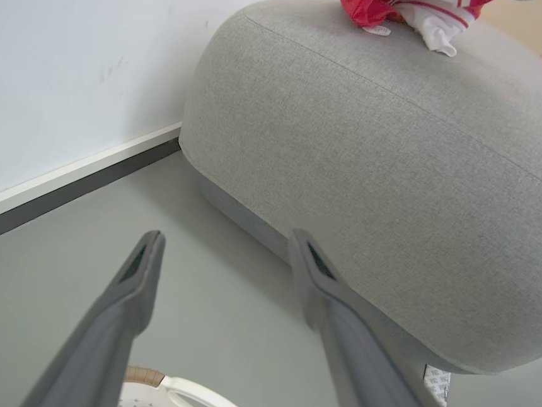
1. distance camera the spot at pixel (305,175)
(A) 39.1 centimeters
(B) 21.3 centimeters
A
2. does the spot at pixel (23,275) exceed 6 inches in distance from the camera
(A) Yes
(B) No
A
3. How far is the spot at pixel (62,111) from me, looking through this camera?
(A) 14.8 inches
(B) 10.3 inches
A
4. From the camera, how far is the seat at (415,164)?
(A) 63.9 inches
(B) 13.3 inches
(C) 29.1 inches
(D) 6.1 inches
B
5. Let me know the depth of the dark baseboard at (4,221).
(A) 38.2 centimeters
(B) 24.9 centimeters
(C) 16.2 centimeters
A
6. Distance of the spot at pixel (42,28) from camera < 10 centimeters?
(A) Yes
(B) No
B
